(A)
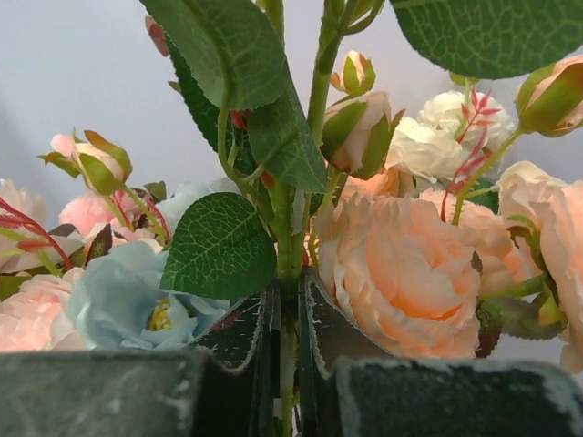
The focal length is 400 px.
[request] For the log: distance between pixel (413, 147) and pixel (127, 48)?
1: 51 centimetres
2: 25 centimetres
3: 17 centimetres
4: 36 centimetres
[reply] 4
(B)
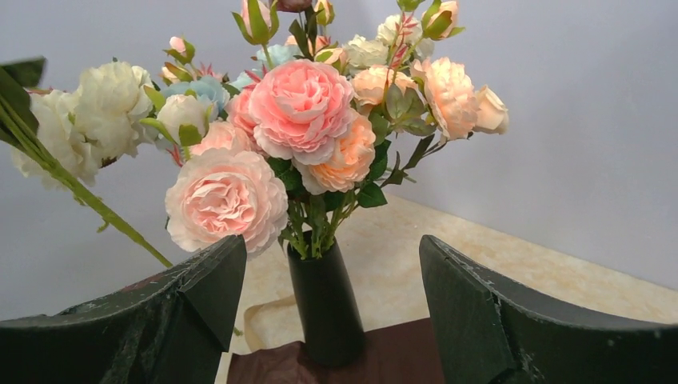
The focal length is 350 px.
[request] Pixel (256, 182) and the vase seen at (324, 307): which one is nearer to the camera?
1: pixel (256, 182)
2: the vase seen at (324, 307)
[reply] 1
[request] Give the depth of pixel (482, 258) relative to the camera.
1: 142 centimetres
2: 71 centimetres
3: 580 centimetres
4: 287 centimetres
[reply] 2
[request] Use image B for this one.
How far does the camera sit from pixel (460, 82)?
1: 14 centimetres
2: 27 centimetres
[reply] 2
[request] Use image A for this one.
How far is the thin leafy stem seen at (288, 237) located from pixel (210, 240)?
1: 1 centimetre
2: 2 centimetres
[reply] 2
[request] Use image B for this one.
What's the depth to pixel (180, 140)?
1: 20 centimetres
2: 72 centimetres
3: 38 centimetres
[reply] 1
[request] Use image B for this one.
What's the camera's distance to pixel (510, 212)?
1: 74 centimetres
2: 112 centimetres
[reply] 1
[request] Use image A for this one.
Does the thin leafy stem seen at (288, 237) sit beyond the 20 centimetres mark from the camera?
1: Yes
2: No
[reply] 2
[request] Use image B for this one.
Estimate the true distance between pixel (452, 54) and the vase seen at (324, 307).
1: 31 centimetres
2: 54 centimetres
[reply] 2
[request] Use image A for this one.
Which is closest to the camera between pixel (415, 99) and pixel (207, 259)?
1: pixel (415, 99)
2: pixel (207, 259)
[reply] 2
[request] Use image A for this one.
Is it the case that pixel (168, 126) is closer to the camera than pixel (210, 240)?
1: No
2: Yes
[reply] 1
